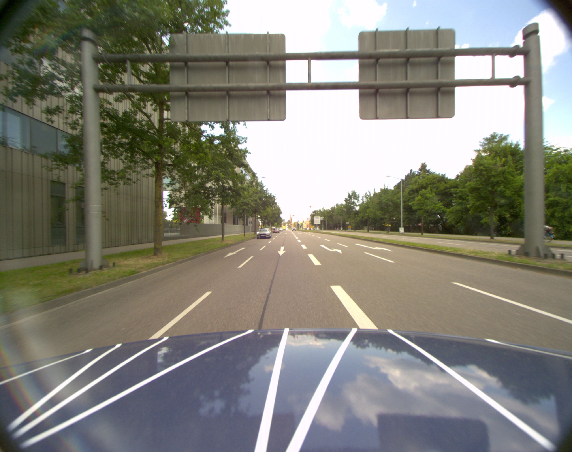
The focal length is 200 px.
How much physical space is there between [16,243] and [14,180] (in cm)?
304

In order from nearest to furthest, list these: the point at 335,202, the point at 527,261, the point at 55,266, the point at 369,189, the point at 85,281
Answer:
1. the point at 85,281
2. the point at 527,261
3. the point at 55,266
4. the point at 369,189
5. the point at 335,202

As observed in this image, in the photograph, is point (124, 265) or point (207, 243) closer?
point (124, 265)

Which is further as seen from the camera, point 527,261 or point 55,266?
point 55,266

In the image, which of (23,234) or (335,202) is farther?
(335,202)

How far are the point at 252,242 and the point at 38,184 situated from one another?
15.9m

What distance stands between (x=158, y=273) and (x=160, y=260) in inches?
84.7

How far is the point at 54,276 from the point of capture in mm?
6856

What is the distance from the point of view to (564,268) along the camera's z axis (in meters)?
5.77

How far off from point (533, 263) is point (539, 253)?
0.40 meters

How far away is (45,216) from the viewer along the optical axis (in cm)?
1098

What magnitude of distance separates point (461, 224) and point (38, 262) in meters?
46.3

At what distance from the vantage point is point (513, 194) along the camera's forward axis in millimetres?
17153

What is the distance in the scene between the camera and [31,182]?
10370 mm

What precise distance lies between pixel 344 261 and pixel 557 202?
2747 centimetres

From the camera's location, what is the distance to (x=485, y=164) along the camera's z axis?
1866cm

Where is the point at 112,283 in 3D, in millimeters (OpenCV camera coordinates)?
(-5173, 1635, 5959)

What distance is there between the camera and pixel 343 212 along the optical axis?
222 feet

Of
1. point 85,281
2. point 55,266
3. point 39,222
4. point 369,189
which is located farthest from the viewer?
point 369,189

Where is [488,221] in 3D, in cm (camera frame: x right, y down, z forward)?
(2400, -75, 2390)

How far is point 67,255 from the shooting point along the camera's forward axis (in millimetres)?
11650

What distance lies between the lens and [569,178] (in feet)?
66.9

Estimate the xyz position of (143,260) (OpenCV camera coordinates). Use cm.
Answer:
(-708, 157, 994)
